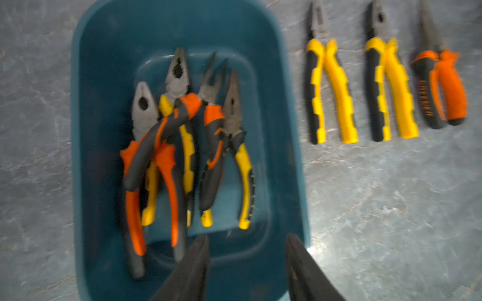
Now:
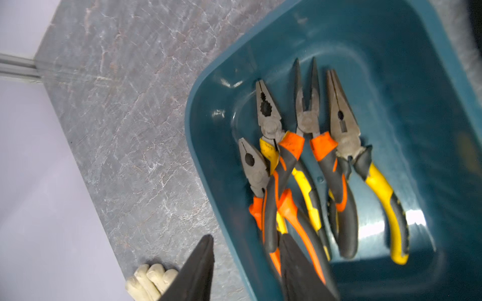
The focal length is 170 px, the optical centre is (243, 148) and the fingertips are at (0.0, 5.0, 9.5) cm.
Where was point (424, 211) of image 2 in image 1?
[266, 191]
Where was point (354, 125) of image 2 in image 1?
[239, 112]
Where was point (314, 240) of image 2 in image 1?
[181, 199]
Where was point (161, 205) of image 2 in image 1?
out of view
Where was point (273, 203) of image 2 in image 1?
[151, 140]
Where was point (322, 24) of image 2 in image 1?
[232, 32]
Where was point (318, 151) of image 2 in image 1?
[209, 116]
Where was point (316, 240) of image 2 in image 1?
[183, 200]
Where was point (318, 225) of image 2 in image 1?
[189, 187]
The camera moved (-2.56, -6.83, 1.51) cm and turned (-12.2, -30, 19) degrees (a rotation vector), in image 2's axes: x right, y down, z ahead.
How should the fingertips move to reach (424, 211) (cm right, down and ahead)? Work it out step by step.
In image 1: (266, 191)
Lens distortion: small
With the camera's turn undone = (266, 191) rotated by (12.2, 30, -19) degrees = (381, 131)
Parallax in y = 131 - 211 = -80 px
Pixels from centre = 131 - 148 = -17 px
Depth = (focal length × move down - pixels from centre × move ahead) / parallax = (170 × (-6.83) - (-17) × 1.51) / (-80) = (-1161.1 - (-25.67)) / (-80) = -1135.43 / (-80) = 14.2 cm
Right of the camera ≈ 15.3 cm
Down from the camera ≈ 5.0 cm
From the fingertips = (right, down, depth) - fingertips = (15.3, 5.0, 14.2) - (0.0, 5.0, 9.5) = (15.3, 0.0, 4.7) cm
Between the fingers? no
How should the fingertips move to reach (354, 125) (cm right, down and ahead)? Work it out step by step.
In image 1: (239, 112)
Lens distortion: small
With the camera's turn undone = (239, 112) rotated by (12.2, 30, -19) degrees = (316, 52)
Parallax in y = 52 - 125 = -73 px
Pixels from centre = 52 - 148 = -96 px
Depth = (focal length × move down - pixels from centre × move ahead) / parallax = (170 × (-6.83) - (-96) × 1.51) / (-73) = (-1161.1 - (-144.96)) / (-73) = -1016.14 / (-73) = 13.9 cm
Right of the camera = (x - centre x) × depth / focal length = (354 - 243) × 13.9 / 170 = 9.1 cm
Down from the camera = (y - centre y) × depth / focal length = (125 - 148) × 13.9 / 170 = -1.9 cm
From the fingertips = (right, down, depth) - fingertips = (9.1, -1.9, 13.9) - (0.0, 5.0, 9.5) = (9.1, -6.9, 4.4) cm
Between the fingers? no
